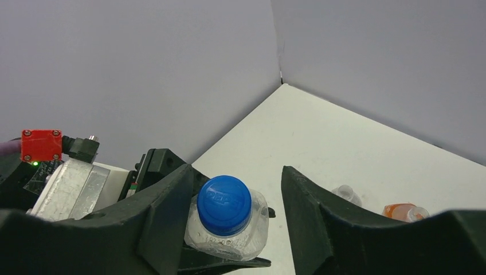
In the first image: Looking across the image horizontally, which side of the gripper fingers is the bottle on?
Right

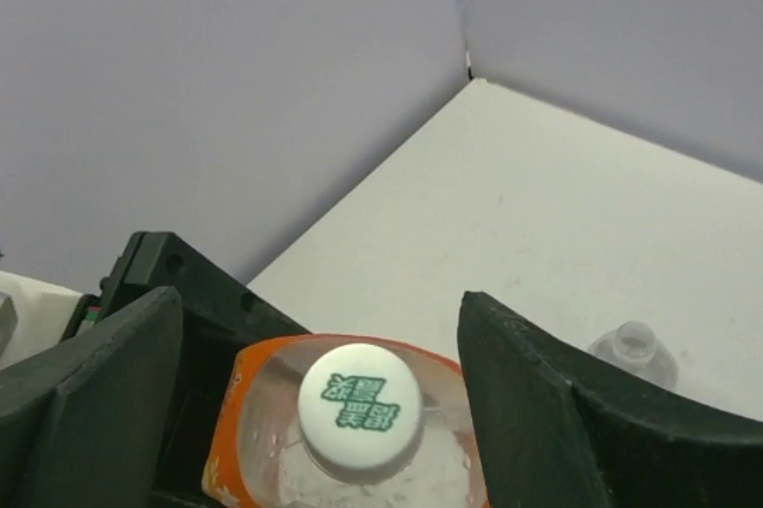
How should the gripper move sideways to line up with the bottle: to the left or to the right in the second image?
Right

